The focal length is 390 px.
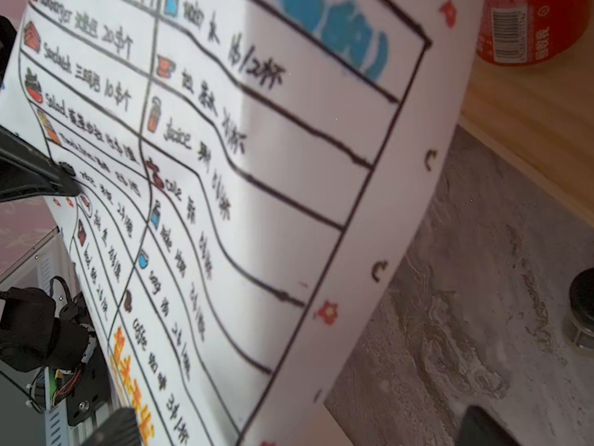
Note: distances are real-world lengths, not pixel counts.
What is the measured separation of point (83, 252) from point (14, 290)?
43.8cm

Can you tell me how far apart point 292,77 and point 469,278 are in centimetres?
39.4

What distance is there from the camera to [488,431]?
0.280ft

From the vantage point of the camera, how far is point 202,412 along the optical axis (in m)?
0.11

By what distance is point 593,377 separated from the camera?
338 millimetres

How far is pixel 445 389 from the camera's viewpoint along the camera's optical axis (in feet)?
1.25

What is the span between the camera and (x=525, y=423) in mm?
344

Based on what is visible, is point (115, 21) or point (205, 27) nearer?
point (205, 27)

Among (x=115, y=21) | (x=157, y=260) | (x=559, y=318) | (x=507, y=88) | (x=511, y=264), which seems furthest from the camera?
(x=511, y=264)

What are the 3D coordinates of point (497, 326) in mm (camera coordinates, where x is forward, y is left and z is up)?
(386, -196, -94)

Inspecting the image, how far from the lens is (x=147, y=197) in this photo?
143 mm

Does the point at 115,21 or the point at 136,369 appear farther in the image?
the point at 136,369

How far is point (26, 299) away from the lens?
530 millimetres

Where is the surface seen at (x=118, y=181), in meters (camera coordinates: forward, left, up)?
(0.157, 0.073, 0.016)

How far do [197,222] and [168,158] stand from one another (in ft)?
0.08

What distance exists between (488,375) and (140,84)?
15.11 inches

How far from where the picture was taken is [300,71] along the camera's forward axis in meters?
0.07

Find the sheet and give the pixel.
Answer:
[278,169]
